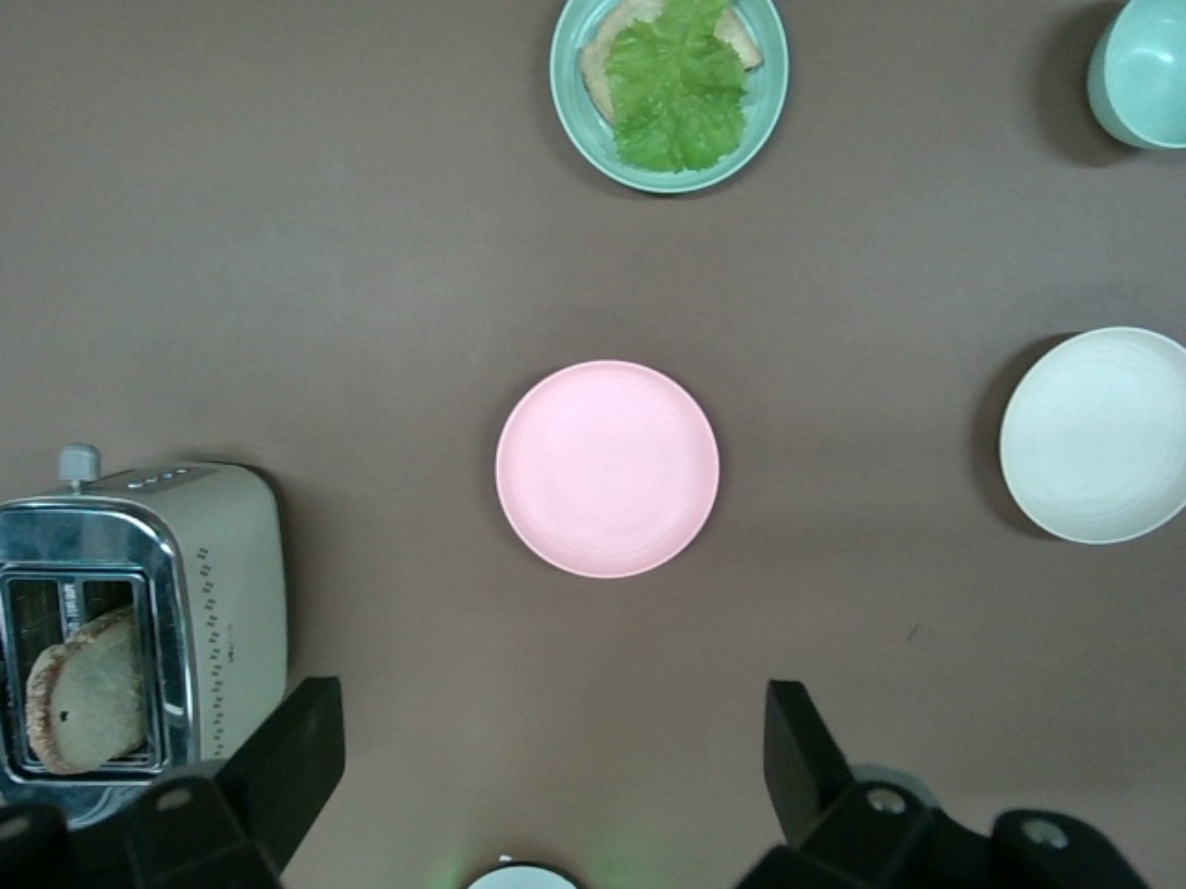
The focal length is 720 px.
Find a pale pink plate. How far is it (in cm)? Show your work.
Pixel: (608, 467)
Edge pixels: (495, 469), (719, 469)
Size in pixels = 719 − 495 = 224 px
Actual size ≈ 20.1 cm
Depth = focal length × actual size / size in pixels = 720 × 20.1 / 224 = 64.6 cm
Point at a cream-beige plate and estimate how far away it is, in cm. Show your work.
Pixel: (1096, 432)
Edge pixels: (1092, 330), (1092, 543)
Size in pixels = 543 − 330 = 213 px
Actual size ≈ 19.4 cm
Depth = focal length × actual size / size in pixels = 720 × 19.4 / 213 = 65.6 cm
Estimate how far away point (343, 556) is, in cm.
67.3
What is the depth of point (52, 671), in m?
0.461
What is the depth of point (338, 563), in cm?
67.4
